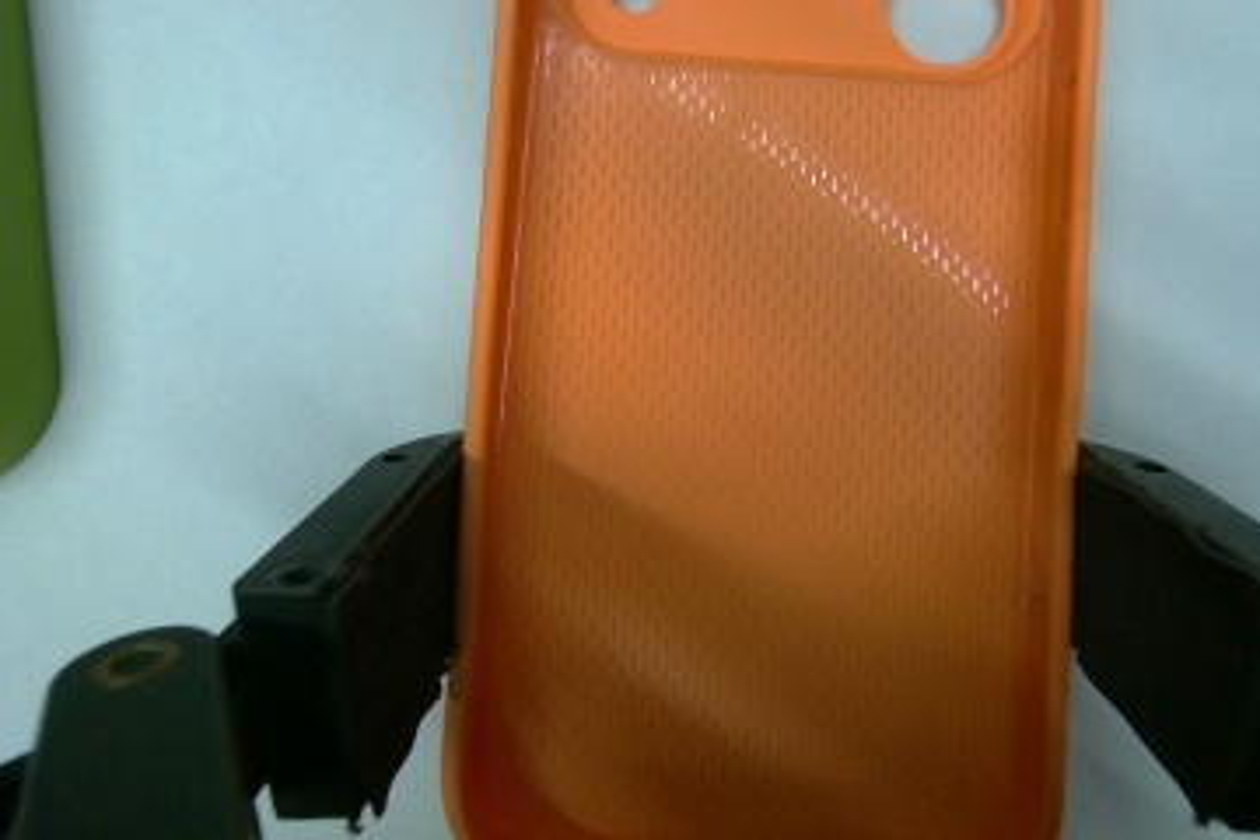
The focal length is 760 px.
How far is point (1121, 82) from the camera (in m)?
0.10
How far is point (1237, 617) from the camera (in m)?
0.06
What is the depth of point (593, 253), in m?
0.09
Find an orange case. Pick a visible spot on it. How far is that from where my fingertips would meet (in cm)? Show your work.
Where the fingertips would meet: pixel (742, 477), depth ≈ 11.2 cm
Orange case: pixel (771, 425), depth ≈ 8.9 cm
Ahead = object depth − fingertip depth = 8.9 − 11.2 = -2.3 cm
Right of the fingertips ≈ 0.2 cm
Down from the fingertips ≈ -0.8 cm
Straight-line distance = √(ahead² + right² + down²) = √((-2.3)² + 0.2² + (-0.8)²) = 2.4 cm
